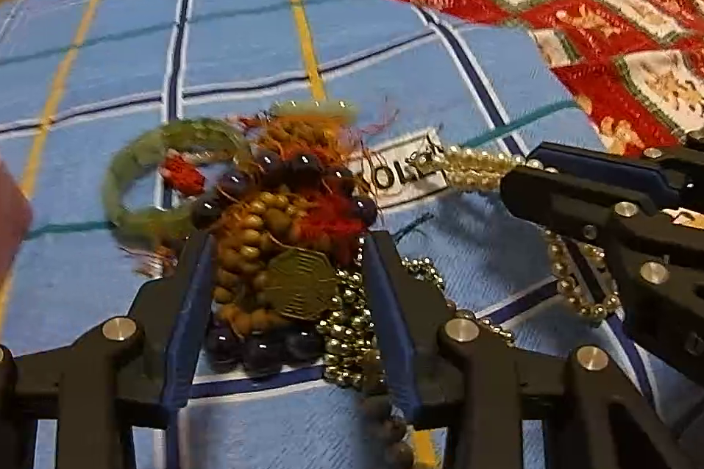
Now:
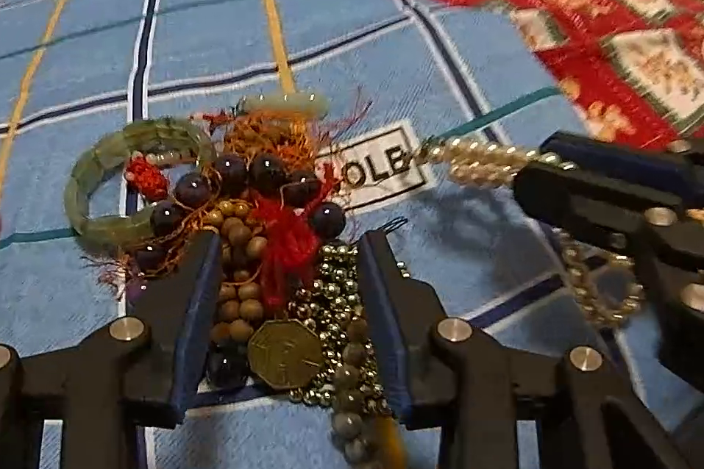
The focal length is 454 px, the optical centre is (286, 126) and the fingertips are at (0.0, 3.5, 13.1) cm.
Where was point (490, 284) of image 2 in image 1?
[509, 283]
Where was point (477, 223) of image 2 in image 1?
[498, 225]
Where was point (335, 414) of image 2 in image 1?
[365, 398]
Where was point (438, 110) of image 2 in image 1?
[462, 120]
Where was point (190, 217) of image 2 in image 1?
[230, 209]
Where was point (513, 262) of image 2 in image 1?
[534, 263]
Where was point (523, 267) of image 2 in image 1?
[541, 268]
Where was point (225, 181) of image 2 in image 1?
[265, 177]
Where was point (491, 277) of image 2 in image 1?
[511, 277]
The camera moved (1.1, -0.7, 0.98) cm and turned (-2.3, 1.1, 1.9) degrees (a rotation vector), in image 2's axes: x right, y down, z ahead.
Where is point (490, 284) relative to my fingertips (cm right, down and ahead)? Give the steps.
Match in image 1: (509, 283)
Lens distortion: noticeable, but triangulation still works here
With the camera's turn undone = (509, 283) rotated by (2.3, -1.1, -1.9) degrees = (500, 254)
Disparity in y = 254 - 284 = -30 px
Pixels from centre = 254 - 126 = 128 px
Depth = (focal length × move down - pixels from centre × move ahead) / disparity = (454 × (-0.7) - 128 × 0.98) / (-30) = (-317.8 - 125.44) / (-30) = -443.24 / (-30) = 14.8 cm
Right of the camera ≈ 7.5 cm
Down from the camera ≈ 5.8 cm
Offset = (right, down, depth) - fingertips = (7.5, 5.8, 14.8) - (0.0, 3.5, 13.1) = (7.5, 2.3, 1.7) cm
Between the fingers? no
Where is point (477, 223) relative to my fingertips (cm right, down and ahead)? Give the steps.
Match in image 1: (498, 225)
Lens distortion: noticeable, but triangulation still works here
With the camera's turn undone = (498, 225) rotated by (2.3, -1.1, -1.9) degrees = (489, 198)
Disparity in y = 198 - 223 = -25 px
Pixels from centre = 198 - 126 = 72 px
Depth = (focal length × move down - pixels from centre × move ahead) / disparity = (454 × (-0.7) - 72 × 0.98) / (-25) = (-317.8 - 70.56) / (-25) = -388.36 / (-25) = 15.5 cm
Right of the camera ≈ 7.1 cm
Down from the camera ≈ 3.6 cm
Offset = (right, down, depth) - fingertips = (7.1, 3.6, 15.5) - (0.0, 3.5, 13.1) = (7.1, 0.1, 2.4) cm
Between the fingers? no
